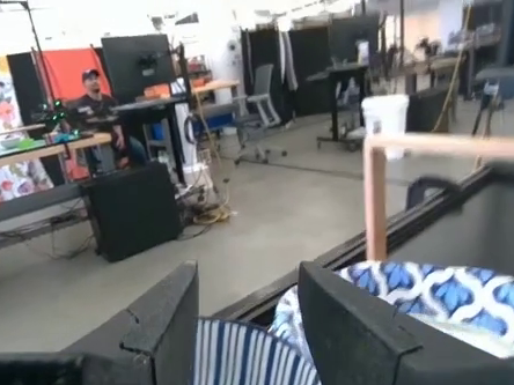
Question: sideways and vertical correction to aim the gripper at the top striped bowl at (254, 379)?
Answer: 1.1 centimetres to the right, then 9.7 centimetres down.

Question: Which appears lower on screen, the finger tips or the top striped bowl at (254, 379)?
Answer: The top striped bowl at (254, 379).

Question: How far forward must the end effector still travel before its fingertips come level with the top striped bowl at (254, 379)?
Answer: 6.1 centimetres.

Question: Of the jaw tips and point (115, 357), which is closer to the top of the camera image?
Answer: The jaw tips.

